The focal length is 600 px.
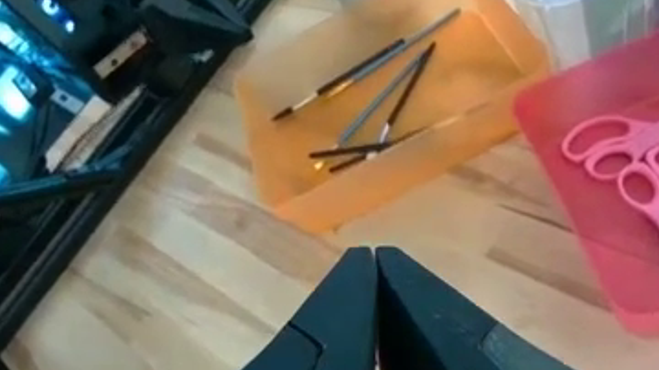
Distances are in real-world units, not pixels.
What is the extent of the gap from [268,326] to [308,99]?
0.795 ft

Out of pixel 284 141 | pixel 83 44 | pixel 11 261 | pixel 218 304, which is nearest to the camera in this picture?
pixel 83 44

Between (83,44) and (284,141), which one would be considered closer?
(83,44)

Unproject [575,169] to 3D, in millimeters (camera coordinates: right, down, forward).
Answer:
(187, -12, 455)

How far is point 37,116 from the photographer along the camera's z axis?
8.040 ft

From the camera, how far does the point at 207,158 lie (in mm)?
653

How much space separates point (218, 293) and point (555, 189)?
30.4 centimetres

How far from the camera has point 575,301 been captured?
1.346 ft

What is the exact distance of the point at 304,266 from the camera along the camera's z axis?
0.522 m

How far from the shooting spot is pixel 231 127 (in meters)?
0.661

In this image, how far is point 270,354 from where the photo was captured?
0.222ft

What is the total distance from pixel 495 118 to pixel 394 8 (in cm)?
18.9

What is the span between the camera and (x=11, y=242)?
68.3 cm

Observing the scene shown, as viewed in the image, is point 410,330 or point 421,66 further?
point 421,66

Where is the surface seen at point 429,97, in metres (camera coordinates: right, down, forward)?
(0.093, -0.081, 0.559)

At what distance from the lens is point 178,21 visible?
425 millimetres

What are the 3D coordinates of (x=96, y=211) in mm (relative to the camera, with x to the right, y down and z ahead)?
(-262, 30, 670)

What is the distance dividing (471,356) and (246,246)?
0.508 m

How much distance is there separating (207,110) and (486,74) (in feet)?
1.057

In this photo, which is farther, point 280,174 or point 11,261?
point 11,261

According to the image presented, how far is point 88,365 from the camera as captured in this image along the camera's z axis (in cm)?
57.2

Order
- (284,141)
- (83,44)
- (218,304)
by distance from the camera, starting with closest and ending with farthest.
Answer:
(83,44) < (218,304) < (284,141)

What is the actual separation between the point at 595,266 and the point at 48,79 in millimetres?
2505
